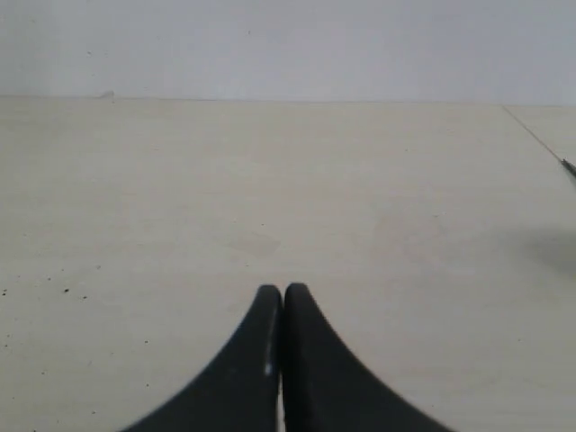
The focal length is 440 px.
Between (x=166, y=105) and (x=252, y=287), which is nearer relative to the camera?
(x=252, y=287)

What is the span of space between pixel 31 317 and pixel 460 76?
597mm

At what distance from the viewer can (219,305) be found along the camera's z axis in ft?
1.103

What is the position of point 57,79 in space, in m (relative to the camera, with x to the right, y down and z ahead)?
(-0.328, -0.168, 0.641)

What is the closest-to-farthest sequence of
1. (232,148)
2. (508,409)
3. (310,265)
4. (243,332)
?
(243,332), (508,409), (310,265), (232,148)

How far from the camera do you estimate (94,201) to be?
0.448 meters

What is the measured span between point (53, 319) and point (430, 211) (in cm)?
34.2

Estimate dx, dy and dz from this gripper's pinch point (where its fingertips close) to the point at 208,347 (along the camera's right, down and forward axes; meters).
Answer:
(-0.053, 0.072, 0.185)

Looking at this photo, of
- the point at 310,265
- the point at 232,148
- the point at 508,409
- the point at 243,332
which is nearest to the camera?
the point at 243,332

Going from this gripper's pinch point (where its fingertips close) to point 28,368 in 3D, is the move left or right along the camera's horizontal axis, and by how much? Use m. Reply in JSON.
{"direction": "left", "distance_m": 0.167}

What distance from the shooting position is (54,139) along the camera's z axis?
0.552m

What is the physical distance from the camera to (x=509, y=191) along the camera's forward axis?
477mm

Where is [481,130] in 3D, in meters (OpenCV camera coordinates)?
(0.260, -0.089, 0.598)

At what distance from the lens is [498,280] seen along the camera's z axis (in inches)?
14.39

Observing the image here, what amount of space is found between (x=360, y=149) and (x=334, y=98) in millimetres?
148

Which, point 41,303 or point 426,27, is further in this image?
point 426,27

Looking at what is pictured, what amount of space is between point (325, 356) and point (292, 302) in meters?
0.024

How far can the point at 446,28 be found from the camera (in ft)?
1.965

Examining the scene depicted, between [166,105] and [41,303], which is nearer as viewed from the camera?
[41,303]

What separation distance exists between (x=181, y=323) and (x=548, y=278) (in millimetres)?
297

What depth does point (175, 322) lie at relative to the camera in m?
0.323

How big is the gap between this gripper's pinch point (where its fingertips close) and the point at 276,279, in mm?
242

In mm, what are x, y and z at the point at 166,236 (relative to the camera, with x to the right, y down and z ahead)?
(-109, 36, 404)

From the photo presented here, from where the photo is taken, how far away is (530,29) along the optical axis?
600 millimetres

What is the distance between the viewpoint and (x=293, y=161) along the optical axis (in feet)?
1.703

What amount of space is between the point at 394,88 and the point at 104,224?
44.4 cm

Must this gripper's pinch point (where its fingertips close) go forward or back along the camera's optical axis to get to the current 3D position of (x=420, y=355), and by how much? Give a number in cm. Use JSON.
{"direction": "forward", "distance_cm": 18.3}
